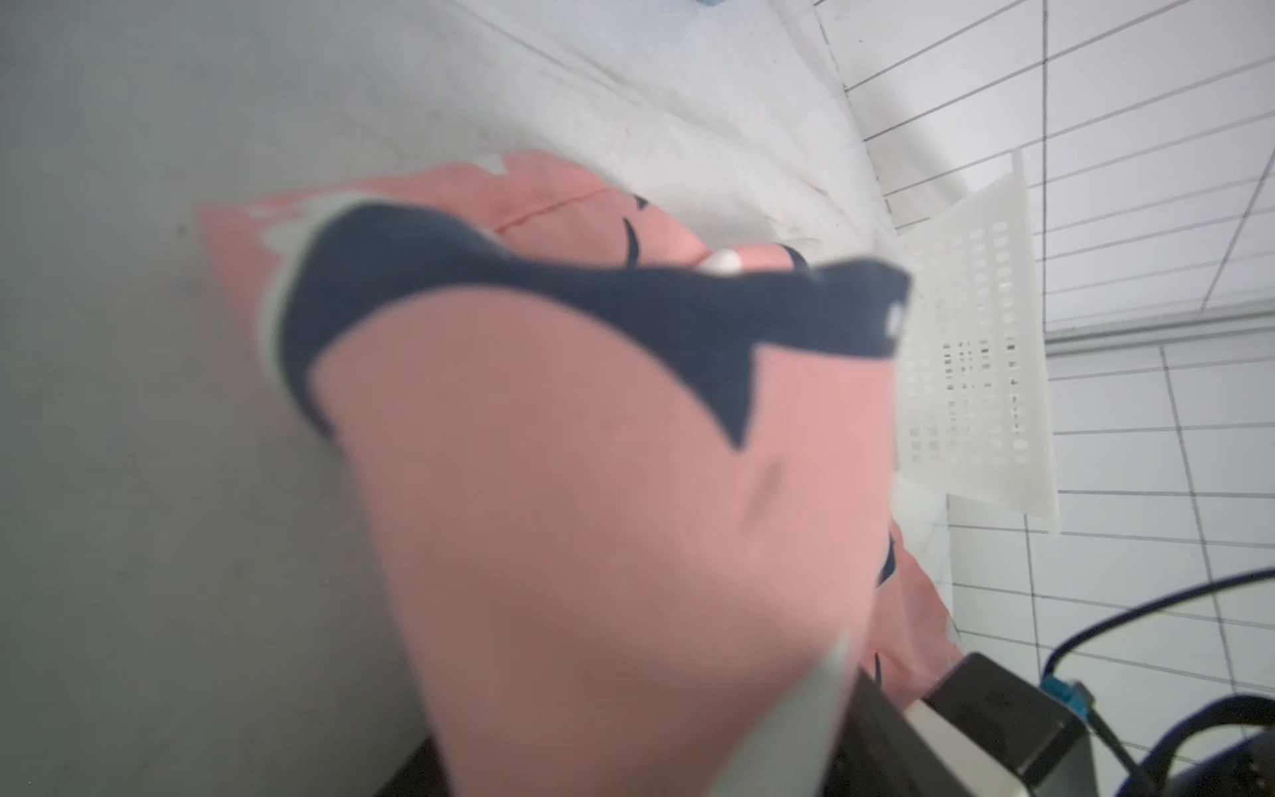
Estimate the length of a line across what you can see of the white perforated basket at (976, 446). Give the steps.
True span ≈ 21.9 cm
Opposite edges: (955, 205), (978, 500)
Apparent span = √((978 - 955)² + (500 - 205)²) = 296 px
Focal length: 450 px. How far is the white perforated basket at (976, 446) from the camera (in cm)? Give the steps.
Depth = focal length × true span / apparent span = 450 × 21.9 / 296 = 33.3 cm
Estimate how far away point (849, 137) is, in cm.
38.6
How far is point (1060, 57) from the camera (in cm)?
34.6
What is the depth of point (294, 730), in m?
0.068
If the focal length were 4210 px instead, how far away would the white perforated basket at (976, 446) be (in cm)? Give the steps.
Depth = focal length × true span / apparent span = 4210 × 21.9 / 296 = 311.5 cm
